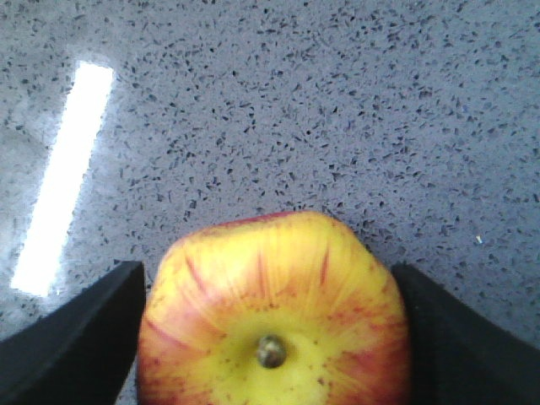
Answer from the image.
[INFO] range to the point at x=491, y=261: 0.16 metres
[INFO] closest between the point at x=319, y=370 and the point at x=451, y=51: the point at x=319, y=370
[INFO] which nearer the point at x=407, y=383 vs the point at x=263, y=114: the point at x=407, y=383
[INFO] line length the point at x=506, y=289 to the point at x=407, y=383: 0.08 metres
